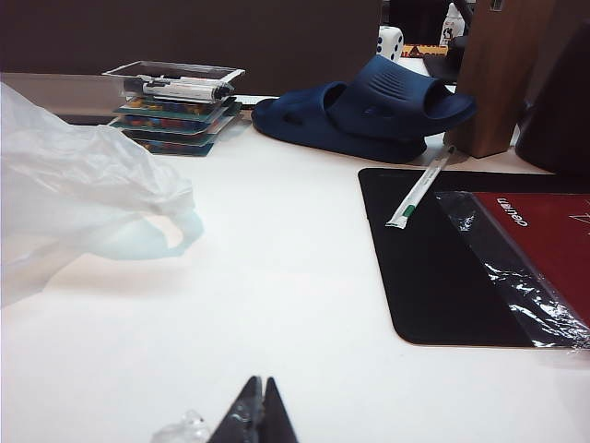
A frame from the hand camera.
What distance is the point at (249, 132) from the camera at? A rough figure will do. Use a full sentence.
As far as I can tell, the point at (249, 132) is 65 cm from the camera.

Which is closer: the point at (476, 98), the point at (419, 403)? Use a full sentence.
Of the point at (476, 98) and the point at (419, 403), the shallower in depth is the point at (419, 403).

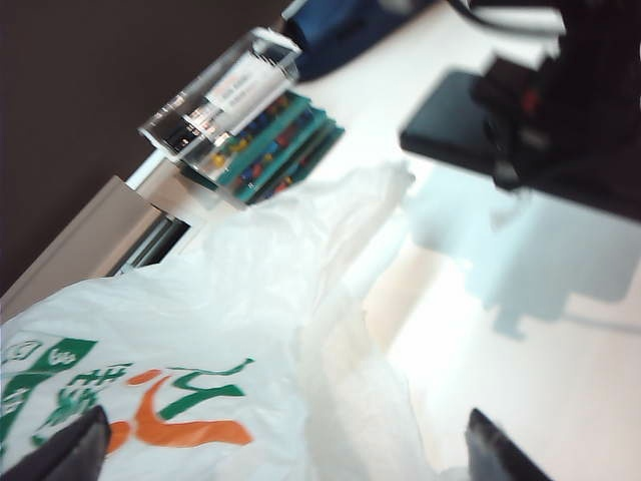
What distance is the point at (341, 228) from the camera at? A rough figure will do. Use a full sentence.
As far as I can tell, the point at (341, 228) is 30 cm from the camera.

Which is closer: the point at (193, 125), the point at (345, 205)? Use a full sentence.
Of the point at (193, 125) and the point at (345, 205), the shallower in depth is the point at (345, 205).

